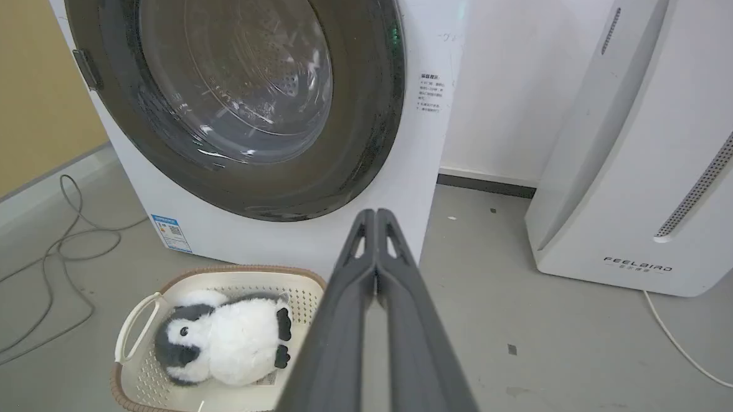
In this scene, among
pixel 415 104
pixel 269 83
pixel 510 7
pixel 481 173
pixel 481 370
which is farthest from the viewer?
pixel 481 173

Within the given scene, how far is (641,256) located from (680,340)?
19.7 centimetres

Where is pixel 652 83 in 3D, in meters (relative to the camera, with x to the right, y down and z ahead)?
(0.429, -0.184, 0.432)

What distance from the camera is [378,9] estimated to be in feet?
1.002

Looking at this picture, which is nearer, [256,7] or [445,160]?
[256,7]

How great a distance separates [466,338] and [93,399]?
69.3 cm

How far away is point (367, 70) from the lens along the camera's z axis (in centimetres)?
35.0

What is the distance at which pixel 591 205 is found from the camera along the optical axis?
1.920 feet

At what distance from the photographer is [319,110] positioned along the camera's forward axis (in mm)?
471

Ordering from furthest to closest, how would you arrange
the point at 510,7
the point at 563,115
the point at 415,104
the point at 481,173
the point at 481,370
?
the point at 481,173 > the point at 563,115 > the point at 510,7 > the point at 481,370 > the point at 415,104

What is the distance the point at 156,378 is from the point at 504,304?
0.683m

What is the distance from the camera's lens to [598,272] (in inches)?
27.36

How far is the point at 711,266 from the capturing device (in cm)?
59.7

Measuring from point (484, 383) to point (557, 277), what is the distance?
352mm

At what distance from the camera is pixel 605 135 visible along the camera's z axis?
0.539 meters

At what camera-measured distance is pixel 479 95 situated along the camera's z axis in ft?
2.749

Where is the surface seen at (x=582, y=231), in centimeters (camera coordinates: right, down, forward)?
(45.5, 5.4, 63.1)

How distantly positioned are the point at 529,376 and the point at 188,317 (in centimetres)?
61.6

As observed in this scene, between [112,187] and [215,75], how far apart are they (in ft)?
2.679

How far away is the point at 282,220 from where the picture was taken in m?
0.527

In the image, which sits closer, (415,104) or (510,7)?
(415,104)

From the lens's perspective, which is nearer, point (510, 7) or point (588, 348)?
point (588, 348)

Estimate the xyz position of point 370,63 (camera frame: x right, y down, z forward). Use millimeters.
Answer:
(4, -163, 344)
